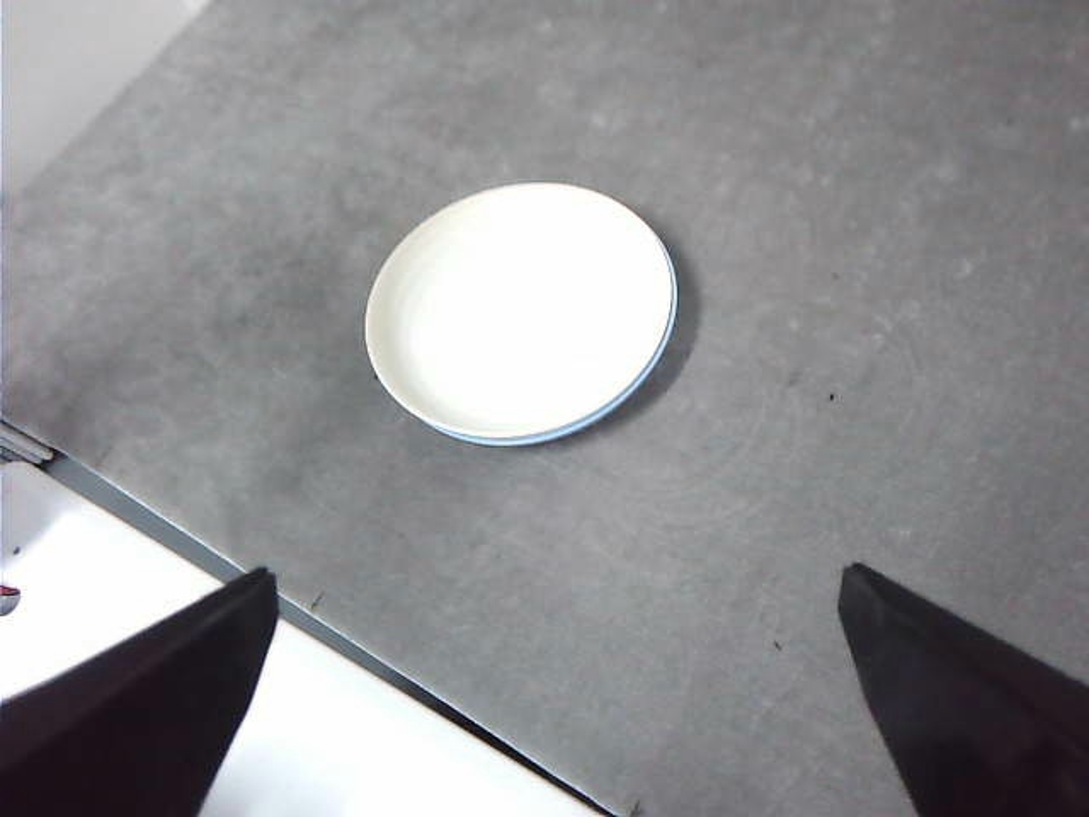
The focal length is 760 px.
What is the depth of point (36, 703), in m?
0.08
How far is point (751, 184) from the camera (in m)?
0.54
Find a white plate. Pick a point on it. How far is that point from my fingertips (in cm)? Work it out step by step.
Where the fingertips would meet: pixel (564, 590), depth ≈ 12.3 cm
White plate: pixel (518, 312), depth ≈ 52.1 cm
Ahead = object depth - fingertip depth = 52.1 - 12.3 = 39.8 cm
Right of the fingertips ≈ -2.8 cm
Down from the fingertips ≈ -9.4 cm
Distance = √(ahead² + right² + down²) = √(39.8² + (-2.8)² + (-9.4)²) = 41.0 cm
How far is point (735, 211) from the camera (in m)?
0.53
